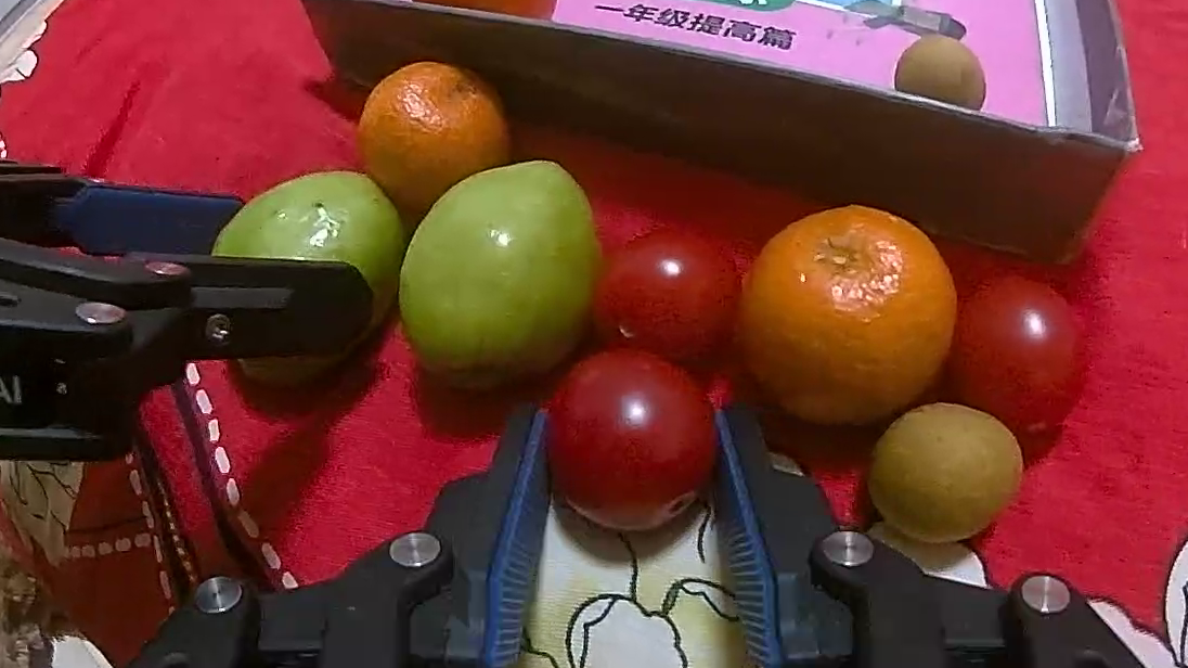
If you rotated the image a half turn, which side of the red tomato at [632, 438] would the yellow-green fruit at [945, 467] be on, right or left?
Left

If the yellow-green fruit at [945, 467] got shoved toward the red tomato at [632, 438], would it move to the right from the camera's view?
No

